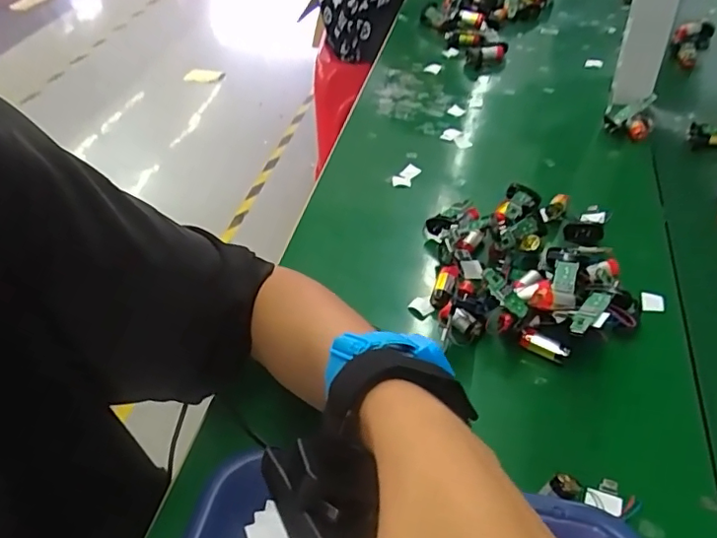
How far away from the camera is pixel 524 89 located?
719mm

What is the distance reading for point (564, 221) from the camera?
0.52 metres

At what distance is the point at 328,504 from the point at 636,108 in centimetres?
59.1

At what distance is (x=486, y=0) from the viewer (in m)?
0.88

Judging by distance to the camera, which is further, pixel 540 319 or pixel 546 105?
pixel 546 105

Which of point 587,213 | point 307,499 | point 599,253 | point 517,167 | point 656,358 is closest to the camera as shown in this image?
point 307,499

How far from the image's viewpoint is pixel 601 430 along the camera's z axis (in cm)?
46.0

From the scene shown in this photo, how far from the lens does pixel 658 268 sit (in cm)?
48.7

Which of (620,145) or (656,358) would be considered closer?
(656,358)

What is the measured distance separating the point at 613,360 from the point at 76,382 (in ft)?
1.25

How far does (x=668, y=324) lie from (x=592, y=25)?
0.58 m

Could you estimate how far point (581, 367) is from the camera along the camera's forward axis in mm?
444

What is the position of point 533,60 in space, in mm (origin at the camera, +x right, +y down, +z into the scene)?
(235, -279, 768)

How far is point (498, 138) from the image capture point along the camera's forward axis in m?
0.64

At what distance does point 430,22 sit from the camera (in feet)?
2.83

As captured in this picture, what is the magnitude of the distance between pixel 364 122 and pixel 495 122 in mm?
157

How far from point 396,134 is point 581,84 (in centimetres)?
26.3

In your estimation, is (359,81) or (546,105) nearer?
(546,105)

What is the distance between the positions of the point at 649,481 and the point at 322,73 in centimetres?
127.7

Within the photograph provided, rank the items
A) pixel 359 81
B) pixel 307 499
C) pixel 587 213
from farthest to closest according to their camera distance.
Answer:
pixel 359 81 → pixel 587 213 → pixel 307 499

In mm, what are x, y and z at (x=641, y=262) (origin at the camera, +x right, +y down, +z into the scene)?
(252, -5, 495)

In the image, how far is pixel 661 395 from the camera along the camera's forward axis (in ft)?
1.41

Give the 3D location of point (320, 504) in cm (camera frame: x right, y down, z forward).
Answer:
(-1.5, 9.0, 20.6)
